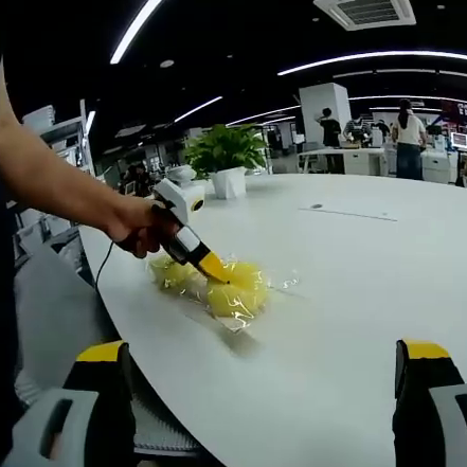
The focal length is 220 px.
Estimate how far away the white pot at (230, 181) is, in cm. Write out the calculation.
Real size ≈ 14.1 cm
Edge pixels: (214, 187), (245, 181)
Size in pixels = √((245 − 214)² + (187 − 181)²) = 32 px
Distance = focal length × real size / size in pixels = 220 × 14.1 / 32 = 96.9 cm
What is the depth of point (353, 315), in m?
0.253
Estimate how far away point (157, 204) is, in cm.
30.5
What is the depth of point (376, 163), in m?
2.947
